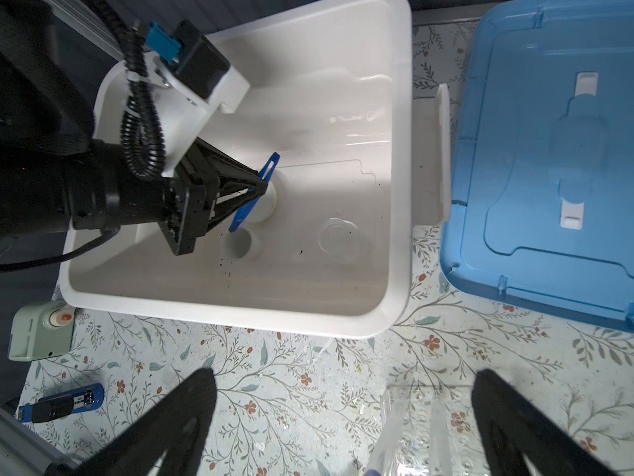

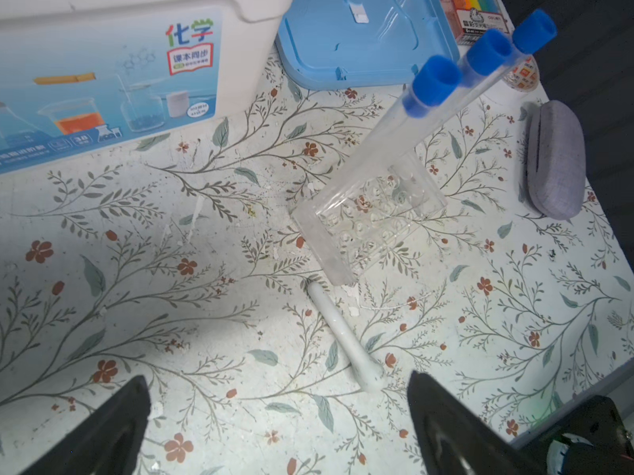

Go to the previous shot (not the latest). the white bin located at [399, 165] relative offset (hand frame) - 3.7 cm to the right, 4.7 cm up and 10.6 cm forward
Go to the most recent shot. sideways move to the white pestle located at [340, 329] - 5.4 cm to the right
